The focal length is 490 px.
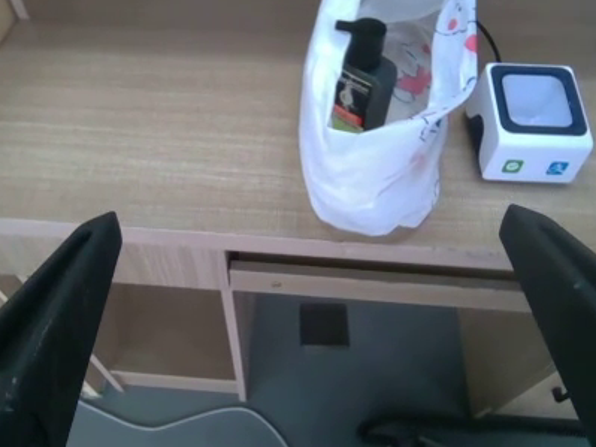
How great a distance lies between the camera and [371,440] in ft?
3.20

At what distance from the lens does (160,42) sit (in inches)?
23.79

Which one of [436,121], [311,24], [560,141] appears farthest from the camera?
[311,24]

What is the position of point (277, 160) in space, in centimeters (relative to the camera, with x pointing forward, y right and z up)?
(50.3, -2.3, 6.2)

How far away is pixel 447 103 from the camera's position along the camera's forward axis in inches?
16.79

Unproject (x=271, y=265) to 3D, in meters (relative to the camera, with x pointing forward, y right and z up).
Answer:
(0.532, -0.031, -0.045)

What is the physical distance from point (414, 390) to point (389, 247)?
2.278 ft

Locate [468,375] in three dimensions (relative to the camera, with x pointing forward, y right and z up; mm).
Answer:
(1047, 347, -316)

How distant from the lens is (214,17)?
25.33 inches

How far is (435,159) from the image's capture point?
1.505 feet

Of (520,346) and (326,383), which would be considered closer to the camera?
(520,346)

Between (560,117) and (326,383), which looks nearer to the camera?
(560,117)

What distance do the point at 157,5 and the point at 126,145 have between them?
255 millimetres

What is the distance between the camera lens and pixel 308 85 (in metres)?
0.40

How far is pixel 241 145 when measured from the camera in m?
0.51

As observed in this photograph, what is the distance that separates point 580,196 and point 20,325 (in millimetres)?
530

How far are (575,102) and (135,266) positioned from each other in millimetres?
464

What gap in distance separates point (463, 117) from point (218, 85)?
0.885ft

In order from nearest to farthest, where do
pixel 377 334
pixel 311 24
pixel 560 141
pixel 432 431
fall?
pixel 560 141
pixel 311 24
pixel 432 431
pixel 377 334

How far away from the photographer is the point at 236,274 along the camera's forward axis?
0.54 metres

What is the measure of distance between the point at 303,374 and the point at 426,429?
0.26m

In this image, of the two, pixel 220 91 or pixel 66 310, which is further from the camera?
pixel 220 91

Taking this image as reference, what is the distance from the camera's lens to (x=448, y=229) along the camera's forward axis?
46.9 centimetres
